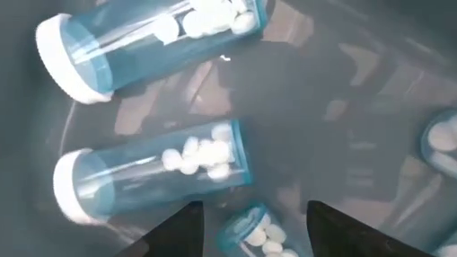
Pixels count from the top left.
Sweeping a ruler's edge bottom-to-top across the picture, which object does it meet first, the blue bottle at (121, 44) or the small bottle at (111, 181)?
(A) the small bottle
(B) the blue bottle
A
Rejecting the object shown lower in the frame, which of the small bottle at (111, 181) or the blue bottle at (121, 44) would be chosen?
(A) the small bottle
(B) the blue bottle
B
